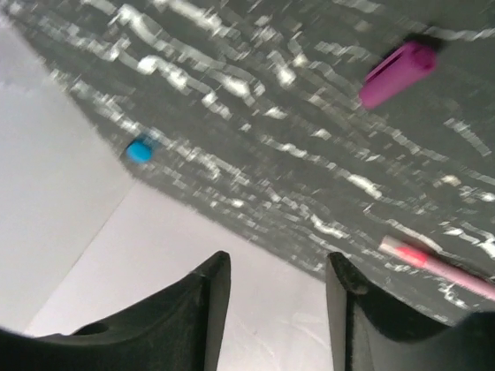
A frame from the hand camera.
Q: A helper must lay a rope straight from the camera to one object. Which requires the shortest rope, the magenta cap seen at (399, 72) or the pink-purple pen seen at (452, 272)?
A: The magenta cap.
Q: If they were exactly equal in size, which would fill more of the frame: the magenta cap seen at (399, 72) or the pink-purple pen seen at (452, 272)?
A: The magenta cap.
